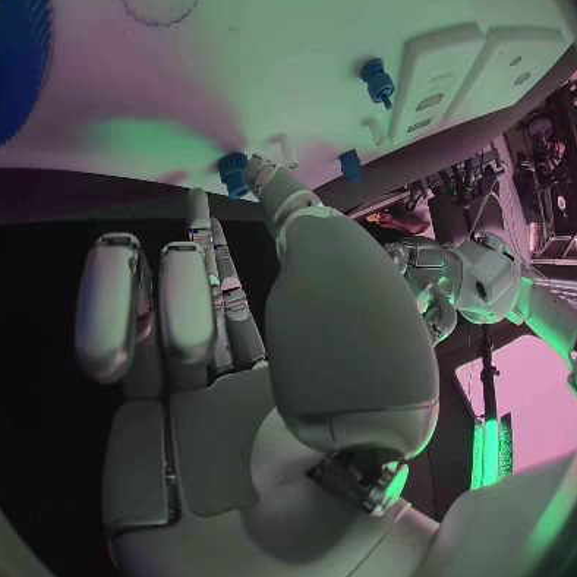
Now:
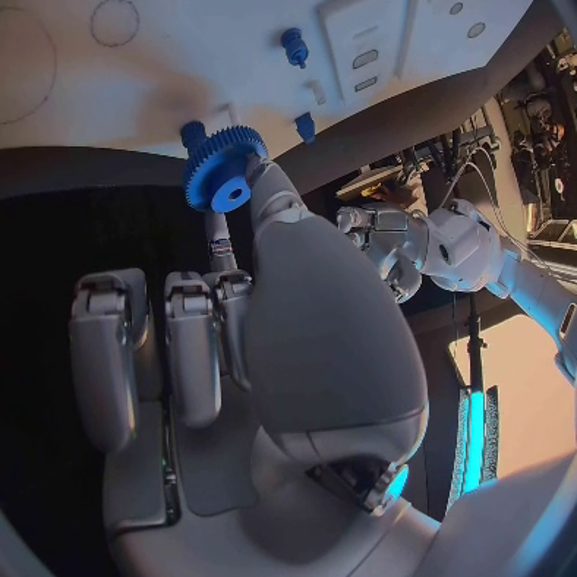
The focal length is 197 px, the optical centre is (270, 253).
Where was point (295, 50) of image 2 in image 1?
[382, 87]
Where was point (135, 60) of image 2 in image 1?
[182, 58]
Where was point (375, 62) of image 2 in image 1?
[436, 105]
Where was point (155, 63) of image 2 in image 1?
[210, 68]
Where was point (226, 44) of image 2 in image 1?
[305, 62]
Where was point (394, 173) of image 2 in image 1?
[401, 199]
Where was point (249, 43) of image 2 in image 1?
[331, 66]
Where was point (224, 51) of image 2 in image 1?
[300, 71]
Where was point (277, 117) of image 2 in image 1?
[325, 153]
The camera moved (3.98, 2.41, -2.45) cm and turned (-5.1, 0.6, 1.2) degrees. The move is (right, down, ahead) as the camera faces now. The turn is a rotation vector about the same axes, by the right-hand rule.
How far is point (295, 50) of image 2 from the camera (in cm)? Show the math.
In image 1: (382, 87)
Lens distortion: too large to triangulate
Estimated depth ~ 9.6 cm
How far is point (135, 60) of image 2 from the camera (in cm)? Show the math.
In image 1: (182, 58)
Lens distortion: too large to triangulate
Estimated depth ~ 7.2 cm
